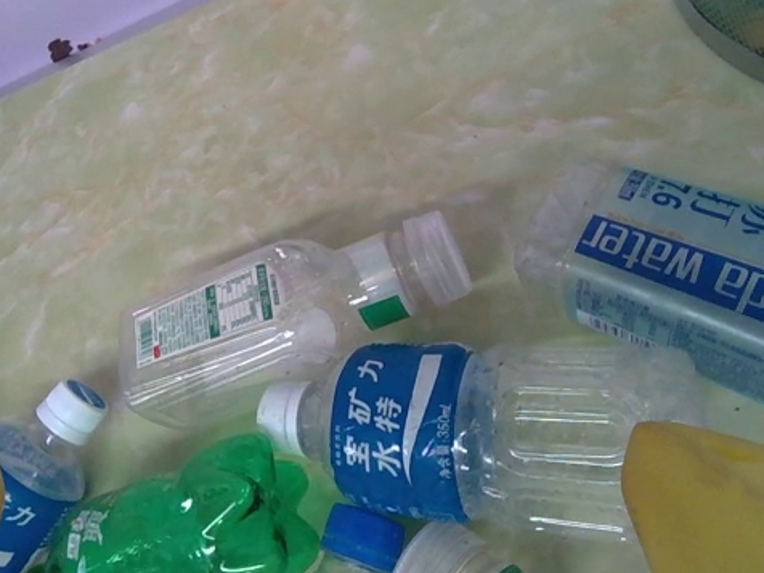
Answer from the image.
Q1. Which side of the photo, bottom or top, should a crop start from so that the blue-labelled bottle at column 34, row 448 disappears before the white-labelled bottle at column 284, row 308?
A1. Bottom.

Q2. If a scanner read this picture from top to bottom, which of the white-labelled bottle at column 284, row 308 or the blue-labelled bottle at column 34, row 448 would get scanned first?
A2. The white-labelled bottle.

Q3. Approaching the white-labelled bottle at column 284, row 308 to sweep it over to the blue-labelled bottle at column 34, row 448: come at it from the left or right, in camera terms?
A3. Right.

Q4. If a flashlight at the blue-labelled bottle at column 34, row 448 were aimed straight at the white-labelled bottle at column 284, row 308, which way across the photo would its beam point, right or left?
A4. Right.

